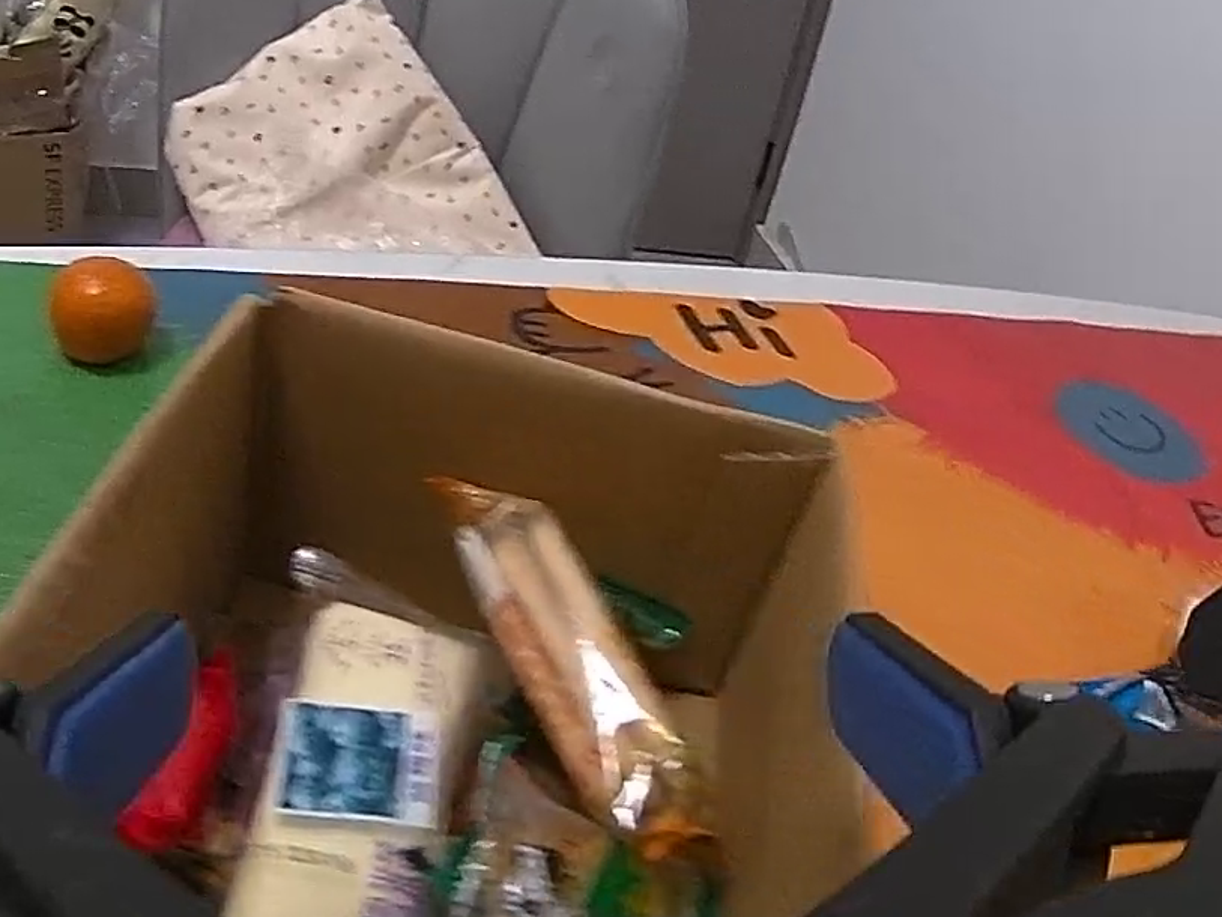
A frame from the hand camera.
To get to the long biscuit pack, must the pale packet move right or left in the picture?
right

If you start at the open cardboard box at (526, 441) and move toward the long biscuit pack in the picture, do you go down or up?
down

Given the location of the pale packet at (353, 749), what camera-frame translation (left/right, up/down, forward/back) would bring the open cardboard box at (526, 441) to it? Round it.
4 cm to the left; 6 cm down; 6 cm back

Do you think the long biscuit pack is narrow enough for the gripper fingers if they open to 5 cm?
yep

